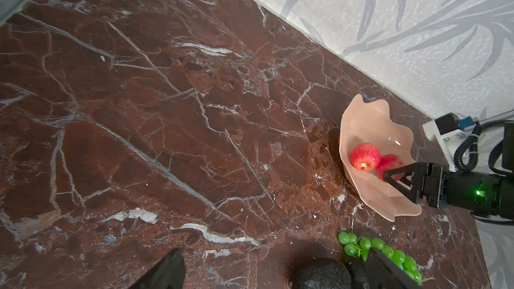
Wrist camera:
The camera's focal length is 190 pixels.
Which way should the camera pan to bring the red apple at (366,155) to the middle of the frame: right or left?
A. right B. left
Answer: A
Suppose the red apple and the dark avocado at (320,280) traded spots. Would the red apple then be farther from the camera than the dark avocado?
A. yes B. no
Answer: B
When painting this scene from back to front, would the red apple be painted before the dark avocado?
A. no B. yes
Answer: B
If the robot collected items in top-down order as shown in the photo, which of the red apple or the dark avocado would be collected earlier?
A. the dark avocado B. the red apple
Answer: B
